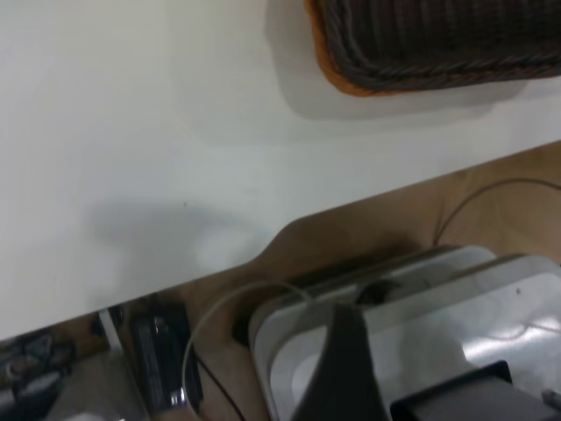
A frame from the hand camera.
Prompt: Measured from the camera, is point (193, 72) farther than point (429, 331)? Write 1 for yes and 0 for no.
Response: 0

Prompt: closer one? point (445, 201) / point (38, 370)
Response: Point (38, 370)

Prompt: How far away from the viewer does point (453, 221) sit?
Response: 4.4 feet

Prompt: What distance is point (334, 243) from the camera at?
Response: 4.1 feet

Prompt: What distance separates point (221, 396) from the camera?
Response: 3.9 feet

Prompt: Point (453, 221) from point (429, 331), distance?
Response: 2.6 feet

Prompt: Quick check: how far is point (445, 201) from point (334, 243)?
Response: 1.0 feet

